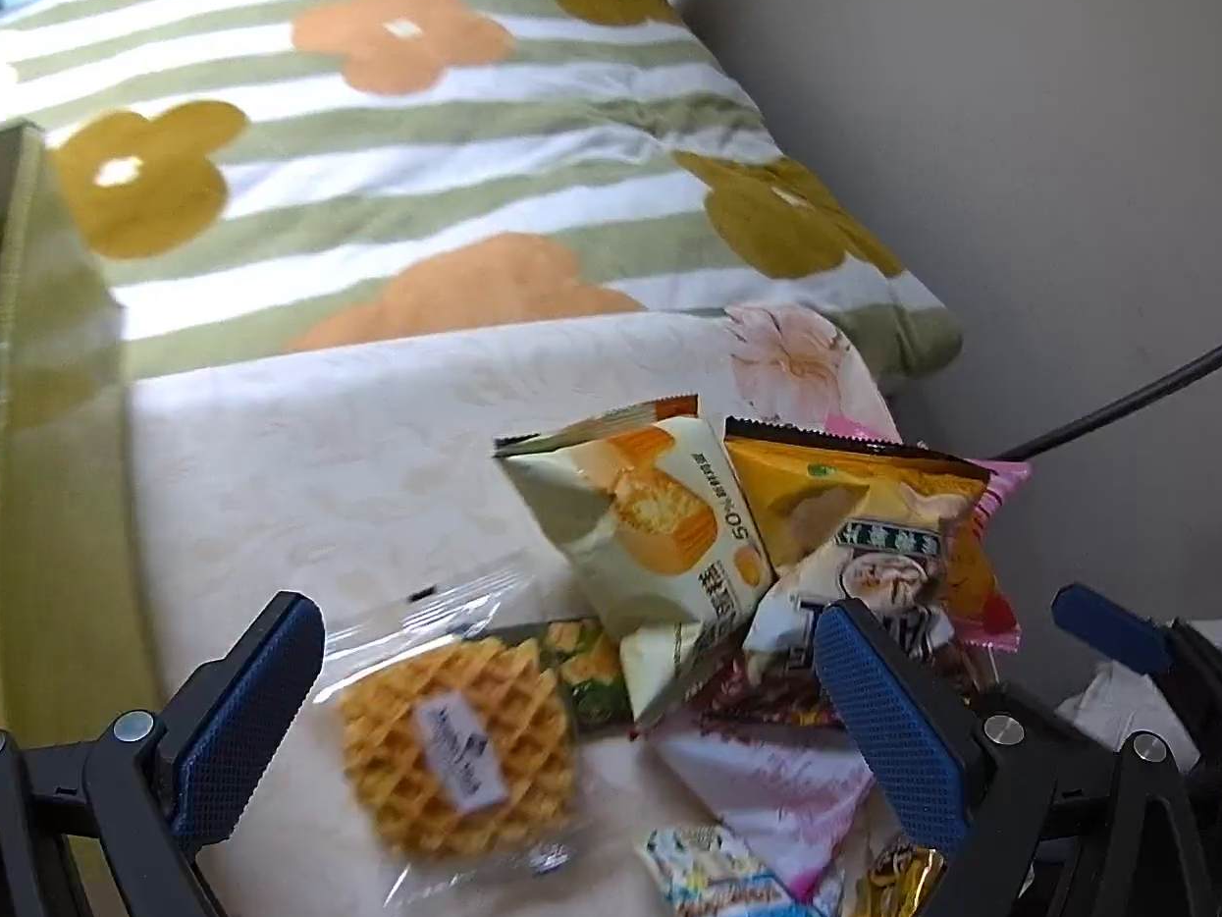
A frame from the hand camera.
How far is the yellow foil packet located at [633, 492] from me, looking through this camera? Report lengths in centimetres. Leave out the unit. 20.1
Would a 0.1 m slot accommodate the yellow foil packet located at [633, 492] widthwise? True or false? true
